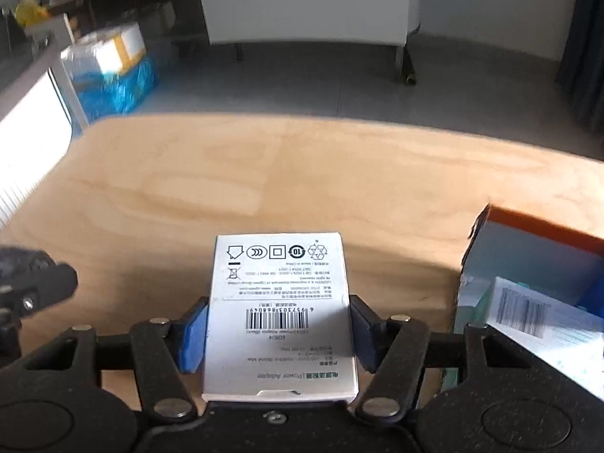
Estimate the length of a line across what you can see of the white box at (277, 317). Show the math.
True span: about 4.9 cm
Edges: (208, 318), (349, 317)
Span in pixels = sqrt((349 - 208)^2 + (318 - 317)^2) = 141 px
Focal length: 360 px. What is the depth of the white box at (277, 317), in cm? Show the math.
Distance from the camera = focal length * true span / span in pixels = 360 * 4.9 / 141 = 12.5 cm
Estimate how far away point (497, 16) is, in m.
1.016
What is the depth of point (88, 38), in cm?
101.6
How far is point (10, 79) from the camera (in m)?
0.369
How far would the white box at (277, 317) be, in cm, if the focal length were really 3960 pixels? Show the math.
Distance from the camera = focal length * true span / span in pixels = 3960 * 4.9 / 141 = 137.6 cm
